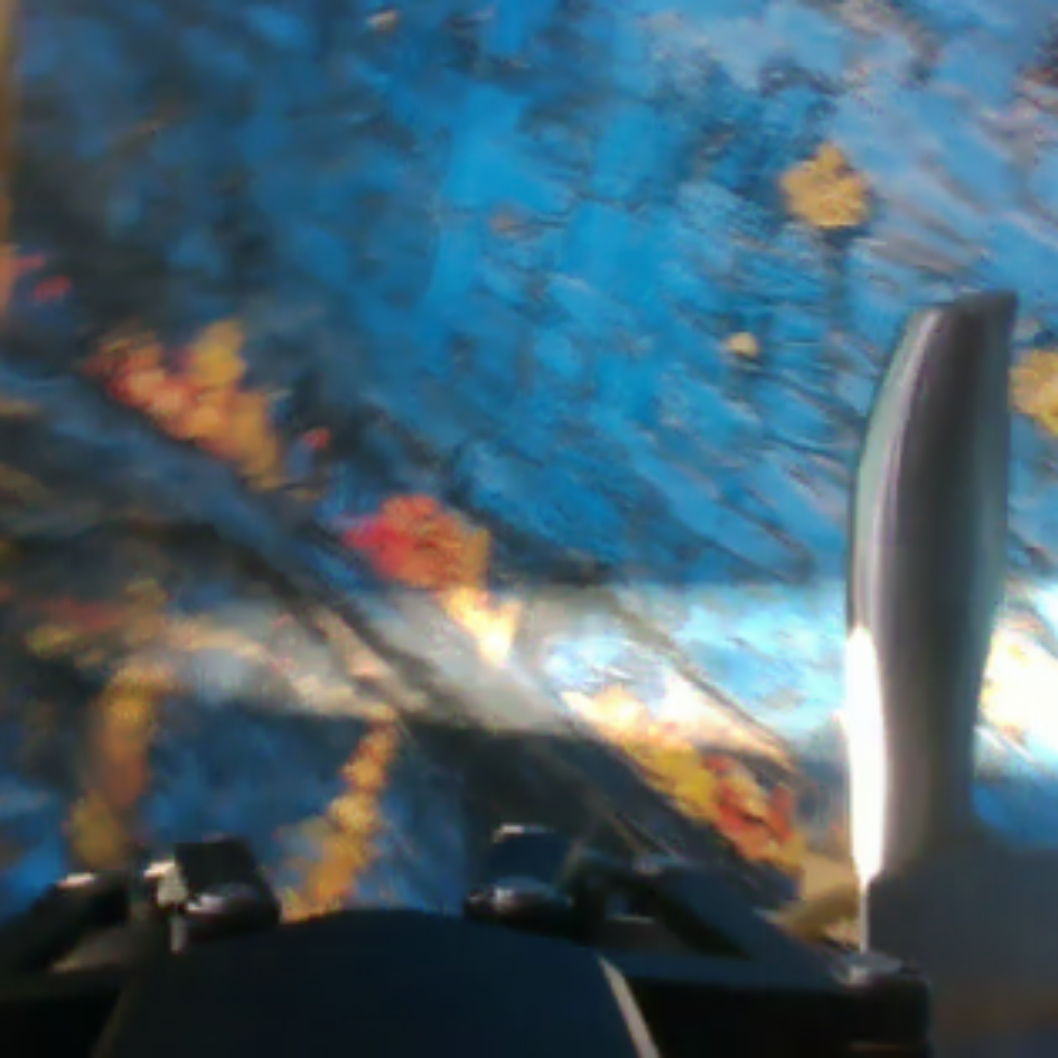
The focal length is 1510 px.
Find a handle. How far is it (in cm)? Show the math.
Position in the image: (932, 485)
Endpoints: (917, 856), (935, 305)
Size in pixels = √((935 - 917)² + (856 - 305)²) = 551 px
Actual size ≈ 11.4 cm
Depth = focal length · actual size / size in pixels = 1510 · 11.4 / 551 = 31.2 cm
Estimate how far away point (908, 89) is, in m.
0.38
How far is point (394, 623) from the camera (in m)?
0.55
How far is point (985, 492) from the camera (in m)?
0.31
